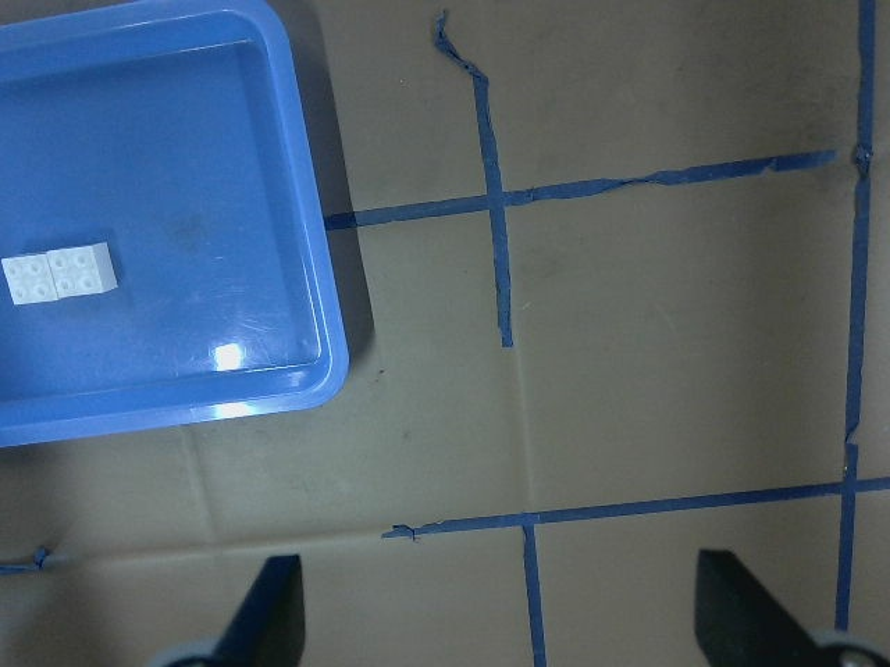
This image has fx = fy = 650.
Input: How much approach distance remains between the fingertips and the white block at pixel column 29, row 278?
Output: 279 mm
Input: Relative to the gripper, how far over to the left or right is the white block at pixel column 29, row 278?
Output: 293 mm to the left
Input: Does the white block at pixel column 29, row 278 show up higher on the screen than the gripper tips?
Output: yes
